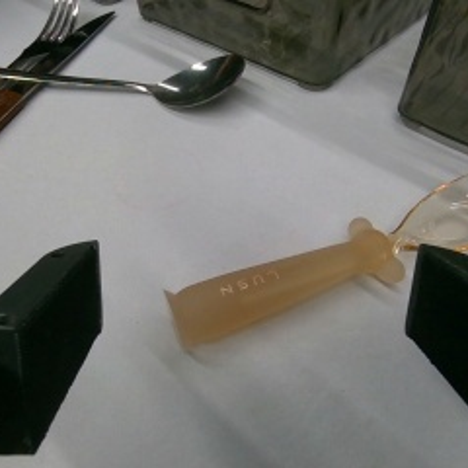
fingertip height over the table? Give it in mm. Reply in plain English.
To bring its tips level with the table, the hand must descend 35 mm.

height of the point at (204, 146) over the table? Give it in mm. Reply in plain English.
Relative to the table, the height of the point at (204, 146) is 0 mm.

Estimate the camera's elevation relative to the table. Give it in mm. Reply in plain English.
The lens's height over the table is 127 mm.

